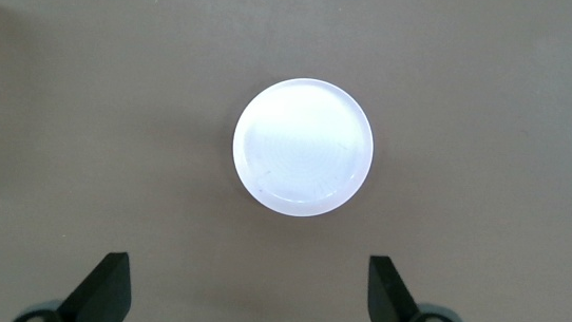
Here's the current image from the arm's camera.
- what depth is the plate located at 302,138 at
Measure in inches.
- about 21.5in
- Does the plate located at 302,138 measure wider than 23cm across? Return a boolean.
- false
